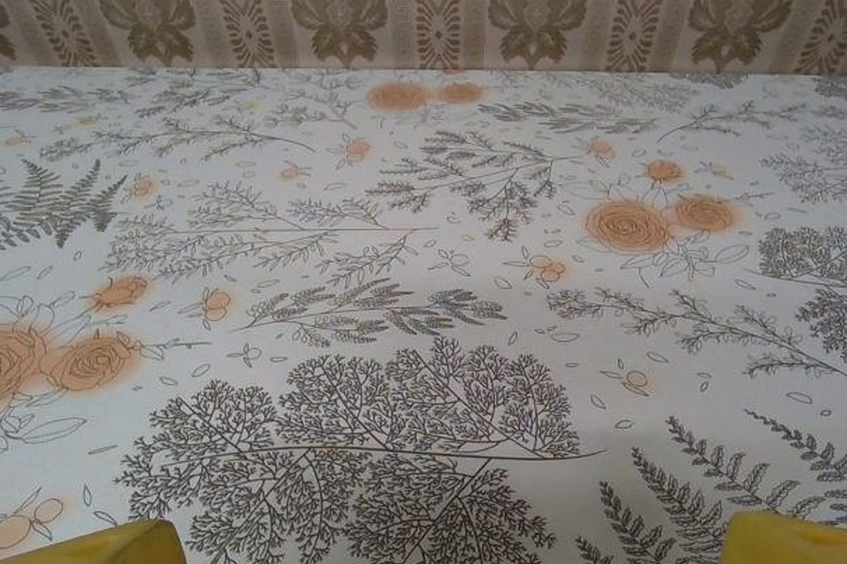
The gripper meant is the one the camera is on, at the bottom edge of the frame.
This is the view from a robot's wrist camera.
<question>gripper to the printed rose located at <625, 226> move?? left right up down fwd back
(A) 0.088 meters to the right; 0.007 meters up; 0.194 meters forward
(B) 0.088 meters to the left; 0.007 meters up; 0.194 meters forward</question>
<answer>(A) 0.088 meters to the right; 0.007 meters up; 0.194 meters forward</answer>
